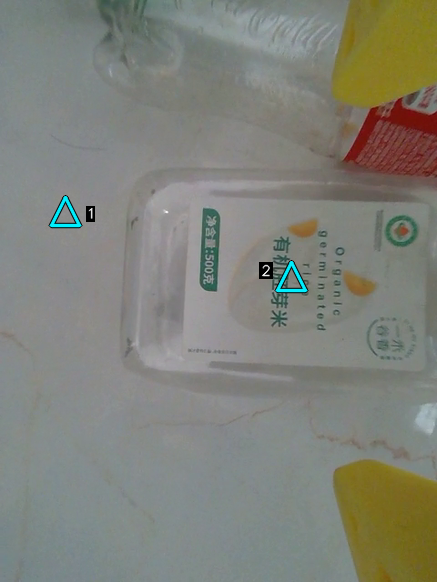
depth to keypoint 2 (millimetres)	129
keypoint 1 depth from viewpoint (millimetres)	190
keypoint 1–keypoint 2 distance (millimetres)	129
